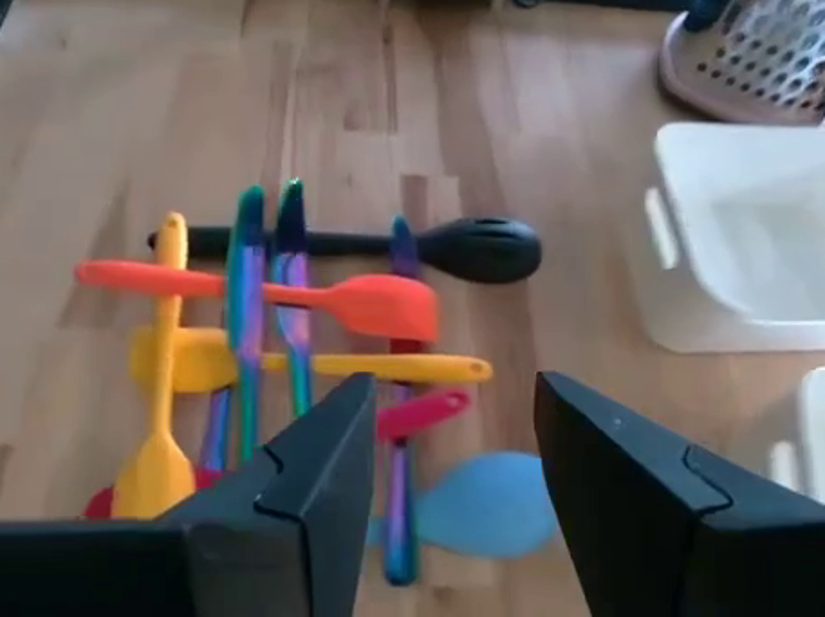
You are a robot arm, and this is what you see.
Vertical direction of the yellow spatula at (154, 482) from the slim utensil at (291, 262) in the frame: down
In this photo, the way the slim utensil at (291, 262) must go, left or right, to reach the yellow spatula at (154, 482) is left.
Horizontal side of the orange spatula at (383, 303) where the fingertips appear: right
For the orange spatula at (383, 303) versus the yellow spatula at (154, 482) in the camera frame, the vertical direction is up.
